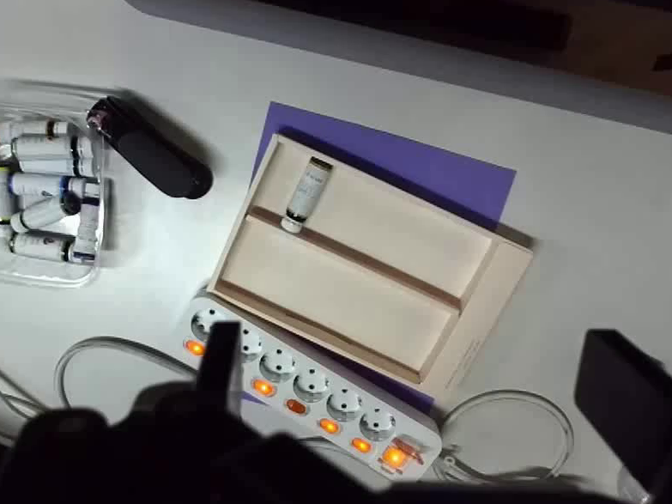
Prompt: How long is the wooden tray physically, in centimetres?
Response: 28.6

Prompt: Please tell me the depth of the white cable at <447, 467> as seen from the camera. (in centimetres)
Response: 71.9

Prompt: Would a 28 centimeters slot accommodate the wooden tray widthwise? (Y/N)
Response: Y.

